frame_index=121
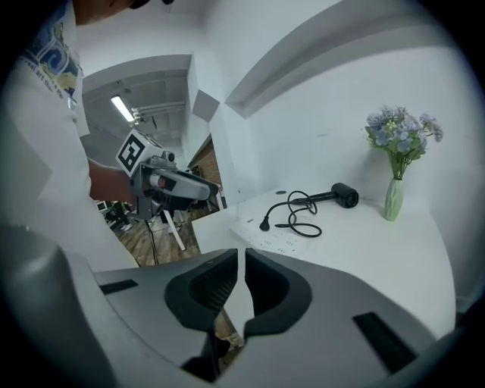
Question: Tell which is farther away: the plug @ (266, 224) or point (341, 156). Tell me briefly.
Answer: Looks like point (341, 156).

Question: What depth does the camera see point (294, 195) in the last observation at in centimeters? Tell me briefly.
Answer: The camera is 60 cm from point (294, 195) in the last observation.

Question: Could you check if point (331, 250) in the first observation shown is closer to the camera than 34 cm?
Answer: yes

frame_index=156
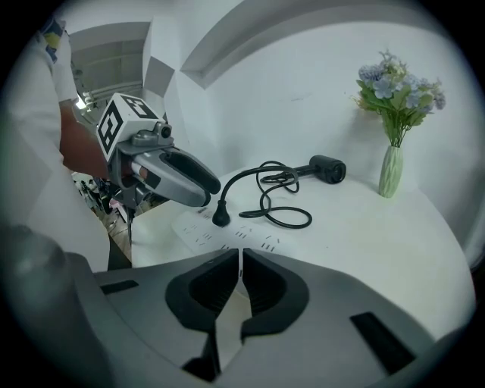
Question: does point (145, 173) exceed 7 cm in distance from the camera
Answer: yes

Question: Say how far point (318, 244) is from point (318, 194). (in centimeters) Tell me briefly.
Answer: Around 16 cm.

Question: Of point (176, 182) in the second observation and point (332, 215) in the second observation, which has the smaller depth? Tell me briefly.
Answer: Point (176, 182) in the second observation is closest.

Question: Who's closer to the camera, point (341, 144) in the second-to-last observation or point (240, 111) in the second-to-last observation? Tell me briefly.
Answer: Should be point (341, 144) in the second-to-last observation.

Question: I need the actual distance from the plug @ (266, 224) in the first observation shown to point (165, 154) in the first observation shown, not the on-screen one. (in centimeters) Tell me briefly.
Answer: Approximately 30 cm.

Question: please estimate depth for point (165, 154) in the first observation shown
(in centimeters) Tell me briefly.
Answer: I'd estimate 20 cm.

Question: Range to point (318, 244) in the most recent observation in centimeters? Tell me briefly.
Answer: 15 cm.

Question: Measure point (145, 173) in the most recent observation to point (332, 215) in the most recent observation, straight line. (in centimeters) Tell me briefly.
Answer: Looks like 31 cm.

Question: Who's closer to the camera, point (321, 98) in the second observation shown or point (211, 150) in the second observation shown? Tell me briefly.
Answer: Point (321, 98) in the second observation shown is in front.

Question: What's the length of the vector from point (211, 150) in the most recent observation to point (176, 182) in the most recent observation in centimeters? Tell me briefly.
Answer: It's about 77 cm.

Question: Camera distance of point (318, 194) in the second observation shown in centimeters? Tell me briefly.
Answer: It's 27 cm away.

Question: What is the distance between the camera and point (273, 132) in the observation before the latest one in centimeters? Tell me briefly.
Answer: About 71 cm from the camera.

